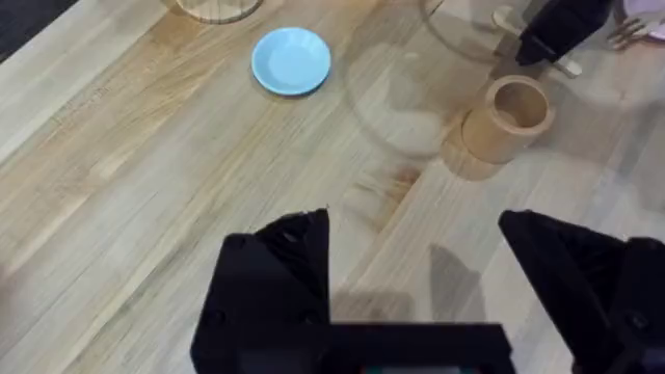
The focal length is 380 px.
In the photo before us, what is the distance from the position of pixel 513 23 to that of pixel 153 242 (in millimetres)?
424

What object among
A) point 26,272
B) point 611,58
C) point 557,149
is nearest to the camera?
point 26,272

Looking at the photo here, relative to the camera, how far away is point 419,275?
32.4cm

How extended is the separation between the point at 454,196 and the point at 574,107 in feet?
0.529

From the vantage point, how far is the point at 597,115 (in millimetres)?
377

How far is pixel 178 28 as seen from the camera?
0.400m

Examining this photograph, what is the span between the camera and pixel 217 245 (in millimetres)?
328

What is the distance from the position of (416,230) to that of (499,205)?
8.2 centimetres

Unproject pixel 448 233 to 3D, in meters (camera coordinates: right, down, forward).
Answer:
(0.106, 0.038, 0.336)

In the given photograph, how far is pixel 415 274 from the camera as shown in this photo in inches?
12.75

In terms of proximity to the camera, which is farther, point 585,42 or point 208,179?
point 585,42

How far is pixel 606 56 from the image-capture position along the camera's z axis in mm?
399

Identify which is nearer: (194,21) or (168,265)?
(168,265)

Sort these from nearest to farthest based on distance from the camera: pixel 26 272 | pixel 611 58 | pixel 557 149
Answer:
pixel 26 272
pixel 557 149
pixel 611 58

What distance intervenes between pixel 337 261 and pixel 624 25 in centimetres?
40.1

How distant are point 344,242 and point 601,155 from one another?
262 millimetres

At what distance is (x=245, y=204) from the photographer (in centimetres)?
34.1

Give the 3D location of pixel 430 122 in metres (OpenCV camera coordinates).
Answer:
(0.099, -0.067, 0.371)

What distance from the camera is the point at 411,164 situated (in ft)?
1.169

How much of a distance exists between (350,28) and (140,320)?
0.344 m

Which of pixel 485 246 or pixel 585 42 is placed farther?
pixel 585 42

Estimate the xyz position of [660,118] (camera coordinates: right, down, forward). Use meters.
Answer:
(0.330, -0.072, 0.377)

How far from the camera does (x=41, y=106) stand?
1.205 feet
